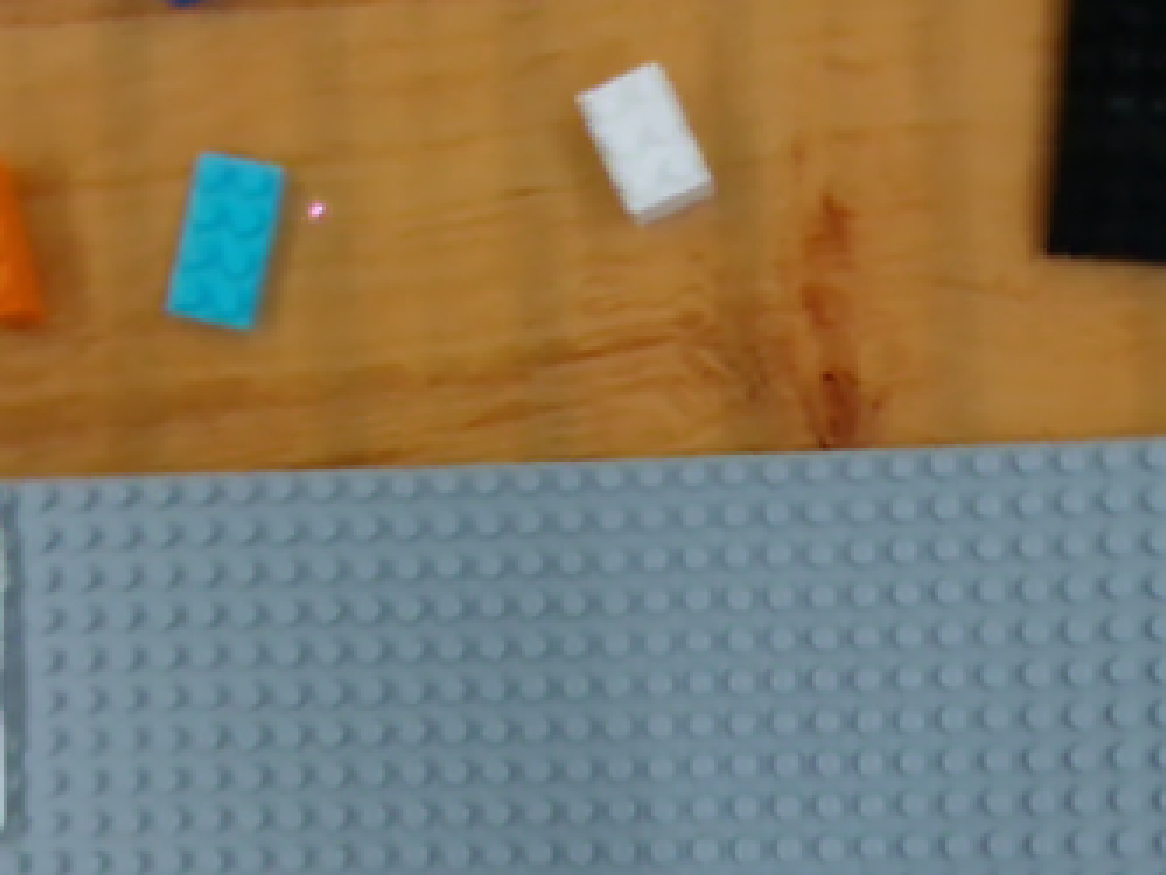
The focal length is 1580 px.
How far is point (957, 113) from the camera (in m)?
0.296
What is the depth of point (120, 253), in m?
0.306
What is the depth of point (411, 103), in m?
0.302
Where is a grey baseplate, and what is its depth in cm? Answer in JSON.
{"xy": [453, 719], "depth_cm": 29.9}
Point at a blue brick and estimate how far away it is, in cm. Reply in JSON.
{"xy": [229, 236], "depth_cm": 30.0}
